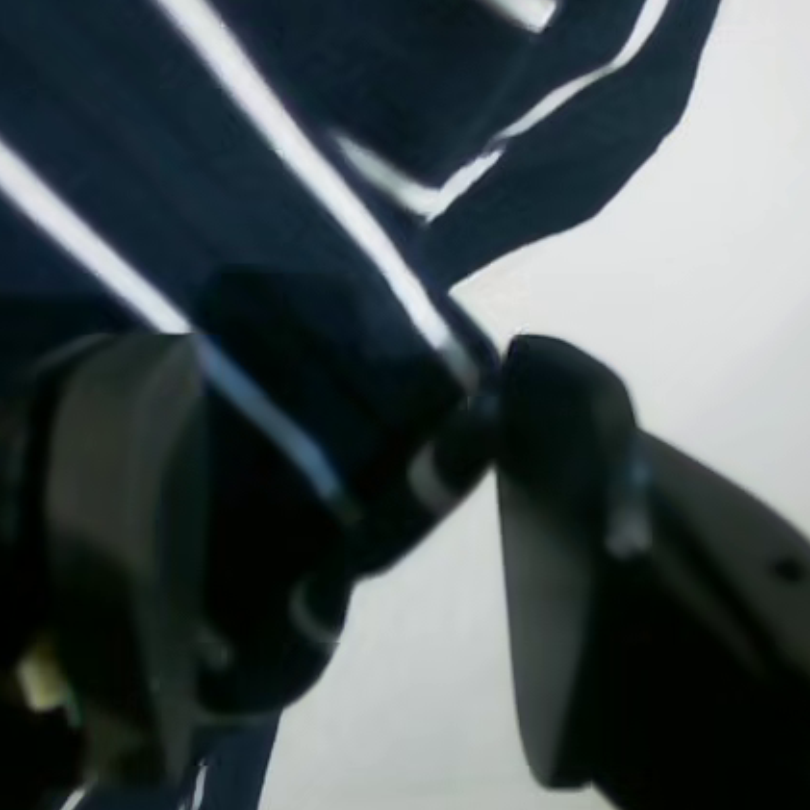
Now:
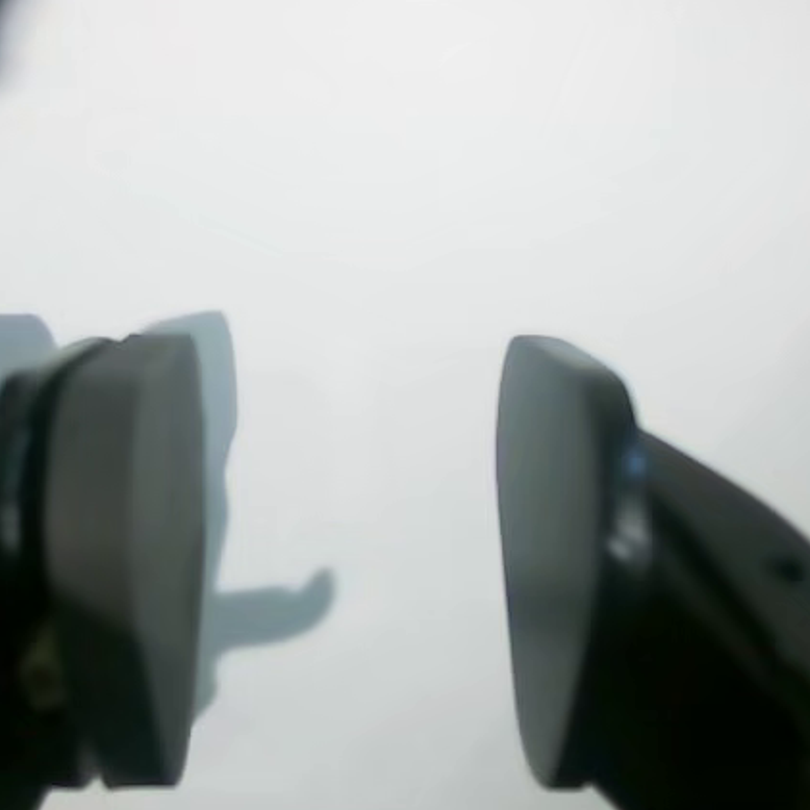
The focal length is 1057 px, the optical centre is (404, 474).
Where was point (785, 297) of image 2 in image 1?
[756, 292]
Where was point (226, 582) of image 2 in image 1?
hidden
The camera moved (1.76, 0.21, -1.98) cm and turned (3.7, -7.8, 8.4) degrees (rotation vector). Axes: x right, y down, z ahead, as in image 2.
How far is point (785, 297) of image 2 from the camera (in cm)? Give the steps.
In image 1: (756, 292)
Lens distortion: small
With the camera's turn undone = (756, 292) rotated by (-3.7, 7.8, -8.4) degrees = (892, 291)
Parallax in x = 892 - 785 = 107 px
Pixels from centre = 892 - 404 = 488 px
Depth = (focal length · move right - pixels from centre · move ahead) / parallax = (1057 · 1.76 - 488 · (-1.98)) / 107 = (1860.32 - (-966.24)) / 107 = 2826.56 / 107 = 26.4 cm
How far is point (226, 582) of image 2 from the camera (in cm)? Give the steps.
In image 1: hidden, so can't triangulate
Estimated depth ≈ 22.2 cm
